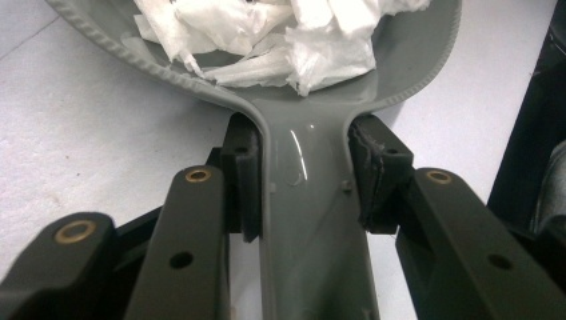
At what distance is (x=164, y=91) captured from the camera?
108 mm

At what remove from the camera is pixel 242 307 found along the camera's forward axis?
100mm

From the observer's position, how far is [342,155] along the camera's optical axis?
8.9 centimetres

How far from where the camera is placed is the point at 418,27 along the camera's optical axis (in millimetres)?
119

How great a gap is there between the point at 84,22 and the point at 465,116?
17.4 centimetres

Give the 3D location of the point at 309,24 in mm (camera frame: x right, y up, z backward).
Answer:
(9, 45, -96)

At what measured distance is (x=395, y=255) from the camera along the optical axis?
12.5 centimetres

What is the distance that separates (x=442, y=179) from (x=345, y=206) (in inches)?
1.05

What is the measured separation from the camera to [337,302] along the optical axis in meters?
0.072

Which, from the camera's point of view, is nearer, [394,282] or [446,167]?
[394,282]

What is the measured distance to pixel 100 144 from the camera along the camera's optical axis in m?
0.097

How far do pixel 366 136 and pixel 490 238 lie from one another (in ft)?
0.128

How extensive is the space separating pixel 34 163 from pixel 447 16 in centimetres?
15.4

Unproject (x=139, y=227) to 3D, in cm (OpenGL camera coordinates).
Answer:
(-3.3, -1.6, -6.7)

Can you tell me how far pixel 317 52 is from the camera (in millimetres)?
102

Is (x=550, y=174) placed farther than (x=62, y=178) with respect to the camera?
Yes

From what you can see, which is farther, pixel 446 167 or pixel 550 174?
pixel 550 174

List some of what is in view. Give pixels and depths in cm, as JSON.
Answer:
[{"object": "grey pan", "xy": [415, 74], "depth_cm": 10.4}, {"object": "shreds", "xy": [287, 40], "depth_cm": 10.1}]
